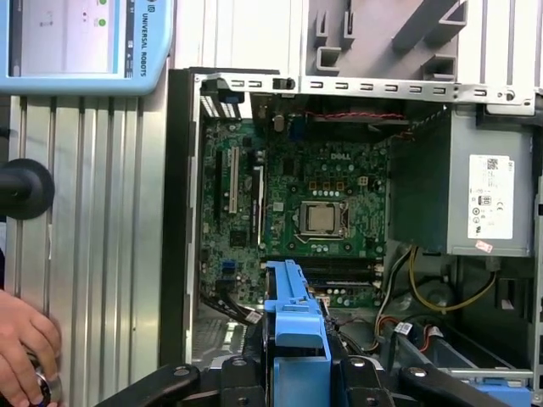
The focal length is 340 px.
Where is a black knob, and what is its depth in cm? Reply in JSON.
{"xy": [21, 186], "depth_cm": 43.3}
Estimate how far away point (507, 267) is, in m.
0.354
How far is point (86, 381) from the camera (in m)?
0.463
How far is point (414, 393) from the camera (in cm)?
10.6
